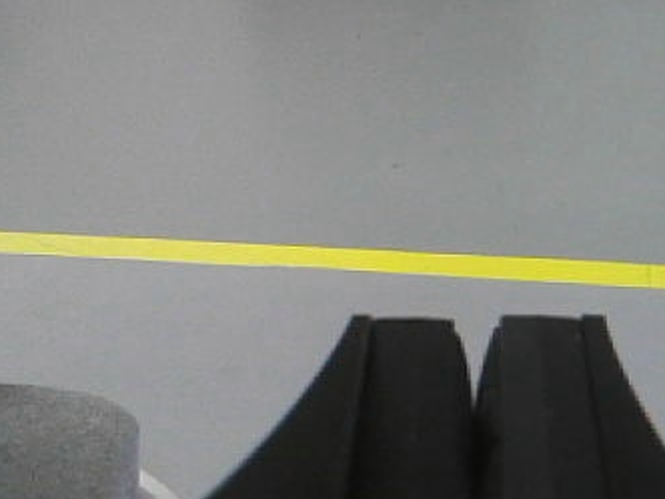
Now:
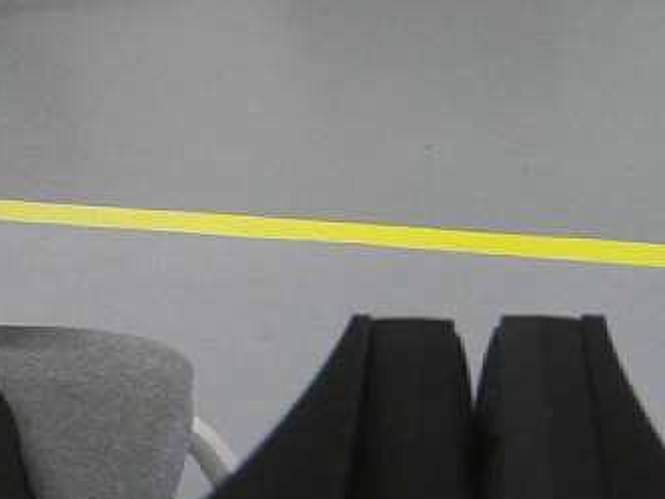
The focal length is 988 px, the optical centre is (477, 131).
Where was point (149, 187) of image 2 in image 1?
[105, 213]
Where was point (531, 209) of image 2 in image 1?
[501, 229]
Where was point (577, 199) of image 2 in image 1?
[548, 218]
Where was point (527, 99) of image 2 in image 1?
[496, 114]
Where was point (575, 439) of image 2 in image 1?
on the gripper
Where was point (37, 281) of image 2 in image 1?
out of view
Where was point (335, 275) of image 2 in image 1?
[299, 303]
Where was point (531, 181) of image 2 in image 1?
[501, 199]
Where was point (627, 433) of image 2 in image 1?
on the gripper
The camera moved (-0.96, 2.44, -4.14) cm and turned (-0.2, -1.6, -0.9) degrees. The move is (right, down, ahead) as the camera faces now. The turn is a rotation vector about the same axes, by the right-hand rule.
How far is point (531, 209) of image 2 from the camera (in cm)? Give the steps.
Match in image 1: (501, 229)
Lens distortion: small
Corrected for the turn = (501, 229) rotated by (0.2, 1.6, 0.9) degrees = (527, 226)
Parallax in y = 226 - 209 = 17 px
Pixels from centre = 226 - 131 = 95 px
Depth = (focal length * move down - pixels from centre * move ahead) / parallax = (988 * 2.44 - 95 * (-4.14)) / 17 = (2410.72 - (-393.3)) / 17 = 2804.02 / 17 = 164.9 cm
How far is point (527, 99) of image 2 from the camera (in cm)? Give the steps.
Match in image 1: (496, 114)
Lens distortion: small
Corrected for the turn = (496, 114) rotated by (0.2, 1.6, 0.9) degrees = (524, 111)
Parallax in y = 111 - 99 = 12 px
Pixels from centre = 111 - 131 = -20 px
Depth = (focal length * move down - pixels from centre * move ahead) / parallax = (988 * 2.44 - (-20) * (-4.14)) / 12 = (2410.72 - 82.8) / 12 = 2327.92 / 12 = 194.0 cm
